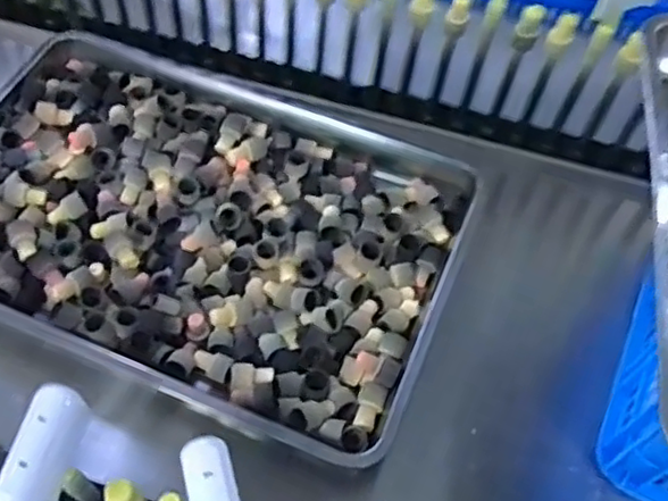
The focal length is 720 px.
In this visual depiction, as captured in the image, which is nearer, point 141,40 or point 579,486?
point 579,486

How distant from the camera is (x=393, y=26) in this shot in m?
0.851

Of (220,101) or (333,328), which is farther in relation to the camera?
(220,101)

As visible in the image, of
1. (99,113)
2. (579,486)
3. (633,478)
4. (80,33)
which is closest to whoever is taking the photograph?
(633,478)

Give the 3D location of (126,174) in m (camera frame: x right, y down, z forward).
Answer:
(-0.239, -0.087, 0.825)

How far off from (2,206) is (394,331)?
0.447 metres

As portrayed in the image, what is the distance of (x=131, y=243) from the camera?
30.19 inches

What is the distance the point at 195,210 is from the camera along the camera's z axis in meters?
0.811

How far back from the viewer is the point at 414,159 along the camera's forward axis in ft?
3.052

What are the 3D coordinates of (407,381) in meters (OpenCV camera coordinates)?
(0.070, 0.126, 0.691)

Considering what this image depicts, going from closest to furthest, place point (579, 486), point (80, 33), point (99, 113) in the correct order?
point (579, 486) → point (99, 113) → point (80, 33)

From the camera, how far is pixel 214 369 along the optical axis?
711 mm

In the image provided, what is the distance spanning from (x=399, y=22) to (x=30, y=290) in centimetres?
50.7

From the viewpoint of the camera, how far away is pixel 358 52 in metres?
0.892

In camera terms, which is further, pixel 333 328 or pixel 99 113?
pixel 99 113

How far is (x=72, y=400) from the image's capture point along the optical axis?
44.8 centimetres

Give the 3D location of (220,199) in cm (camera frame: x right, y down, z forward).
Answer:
(-12.9, -5.8, 82.2)

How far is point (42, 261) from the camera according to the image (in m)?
0.744

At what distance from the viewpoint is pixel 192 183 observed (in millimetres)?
824

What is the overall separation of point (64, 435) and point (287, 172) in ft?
1.565

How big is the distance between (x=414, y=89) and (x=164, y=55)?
0.334 meters

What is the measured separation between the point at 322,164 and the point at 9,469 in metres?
0.525

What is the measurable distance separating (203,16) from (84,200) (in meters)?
0.292
